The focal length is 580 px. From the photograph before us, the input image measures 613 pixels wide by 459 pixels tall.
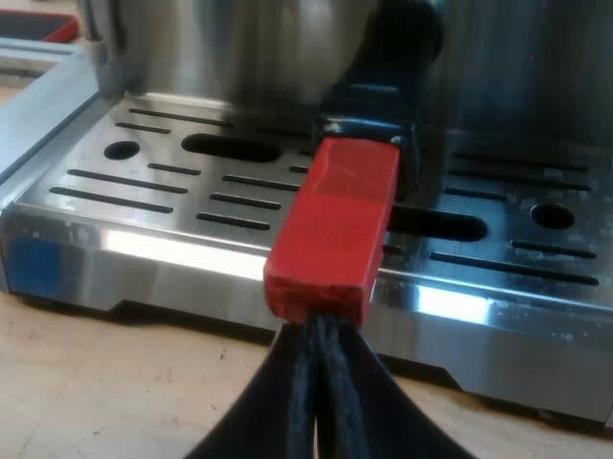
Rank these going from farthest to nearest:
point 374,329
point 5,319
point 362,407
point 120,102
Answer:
point 120,102 → point 5,319 → point 374,329 → point 362,407

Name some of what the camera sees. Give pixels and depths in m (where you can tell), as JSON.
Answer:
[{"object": "espresso machine", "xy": [145, 258], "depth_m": 0.264}, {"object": "steel drip tray", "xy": [172, 251], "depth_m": 0.267}, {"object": "holder", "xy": [335, 225]}]

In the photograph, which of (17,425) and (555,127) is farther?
(555,127)

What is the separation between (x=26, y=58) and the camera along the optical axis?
0.526 metres

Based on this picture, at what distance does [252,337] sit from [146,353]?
2.09 inches

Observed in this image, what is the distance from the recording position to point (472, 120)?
334 mm

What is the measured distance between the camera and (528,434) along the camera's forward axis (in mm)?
253

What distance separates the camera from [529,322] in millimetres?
230

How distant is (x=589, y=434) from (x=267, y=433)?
0.724 feet

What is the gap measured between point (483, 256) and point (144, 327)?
0.570 ft

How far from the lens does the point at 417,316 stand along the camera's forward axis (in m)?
0.237

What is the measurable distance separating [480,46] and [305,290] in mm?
232

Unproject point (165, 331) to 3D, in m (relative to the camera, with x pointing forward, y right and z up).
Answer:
(0.303, -0.077, -0.047)

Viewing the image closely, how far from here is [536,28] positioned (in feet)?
0.963

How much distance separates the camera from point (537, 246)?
10.49 inches

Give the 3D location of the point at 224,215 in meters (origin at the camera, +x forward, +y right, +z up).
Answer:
(0.288, -0.045, 0.012)

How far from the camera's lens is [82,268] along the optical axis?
278 millimetres

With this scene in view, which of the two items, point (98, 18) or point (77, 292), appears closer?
point (77, 292)
